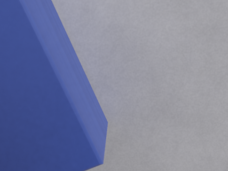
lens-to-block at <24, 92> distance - 6.4 centimetres.
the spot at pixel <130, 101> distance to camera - 10.2 centimetres.
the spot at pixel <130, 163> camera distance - 10.7 centimetres.
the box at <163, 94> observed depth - 10.1 centimetres.
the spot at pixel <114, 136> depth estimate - 10.5 centimetres.
